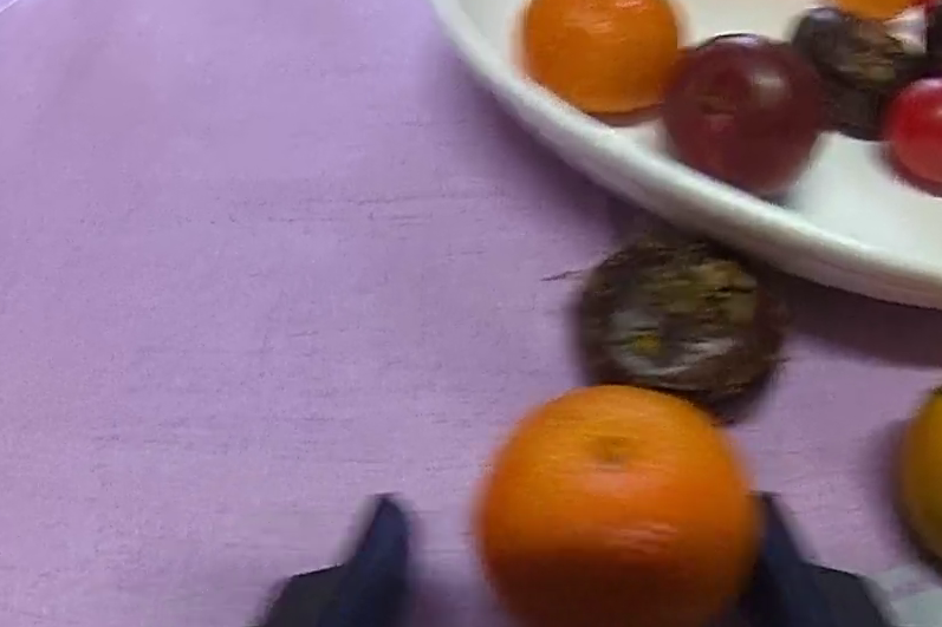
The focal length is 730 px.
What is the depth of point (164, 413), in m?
0.132
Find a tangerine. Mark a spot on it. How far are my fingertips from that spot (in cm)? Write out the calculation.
Where the fingertips would meet: at (570, 522), depth: about 13.1 cm
Tangerine: at (617, 518), depth: about 9.1 cm
Ahead = object depth - fingertip depth = 9.1 - 13.1 = -4.0 cm
Right of the fingertips: about 0.6 cm
Down from the fingertips: about -1.1 cm
Straight-line distance = sqrt(ahead^2 + right^2 + down^2) = sqrt((-4.0)^2 + 0.6^2 + (-1.1)^2) = 4.2 cm
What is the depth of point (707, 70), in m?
0.149
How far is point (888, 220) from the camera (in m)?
0.174
